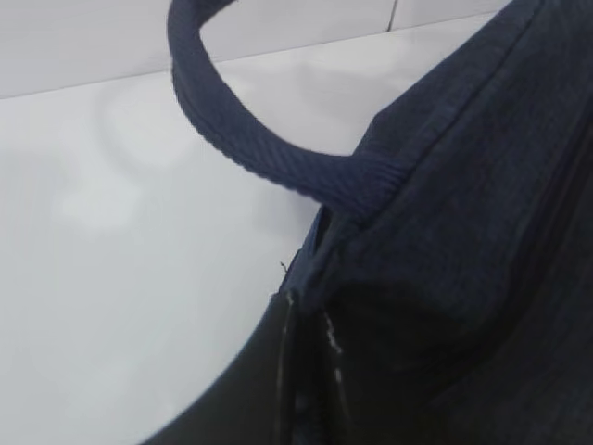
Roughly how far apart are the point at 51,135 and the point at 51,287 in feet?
0.443

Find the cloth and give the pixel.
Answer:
[463,241]

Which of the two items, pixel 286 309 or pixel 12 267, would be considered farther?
pixel 12 267

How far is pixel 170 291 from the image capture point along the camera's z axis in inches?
11.36

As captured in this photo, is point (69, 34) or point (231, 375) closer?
point (231, 375)

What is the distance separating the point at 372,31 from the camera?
467 millimetres

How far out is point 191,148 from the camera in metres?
0.360

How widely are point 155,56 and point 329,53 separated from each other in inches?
6.38

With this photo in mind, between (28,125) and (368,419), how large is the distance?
38.1 centimetres

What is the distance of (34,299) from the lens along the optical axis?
281 millimetres

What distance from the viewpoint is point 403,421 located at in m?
0.071

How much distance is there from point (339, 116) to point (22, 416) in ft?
0.988

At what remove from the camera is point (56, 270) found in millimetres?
293

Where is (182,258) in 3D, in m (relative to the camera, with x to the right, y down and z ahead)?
(-0.076, 0.034, 0.303)

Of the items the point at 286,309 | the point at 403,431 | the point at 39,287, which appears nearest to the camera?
the point at 403,431

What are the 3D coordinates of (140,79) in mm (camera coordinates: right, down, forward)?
(-138, -113, 404)

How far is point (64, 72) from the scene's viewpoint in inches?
15.65

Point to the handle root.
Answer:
(361, 181)

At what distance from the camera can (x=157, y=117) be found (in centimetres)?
37.9
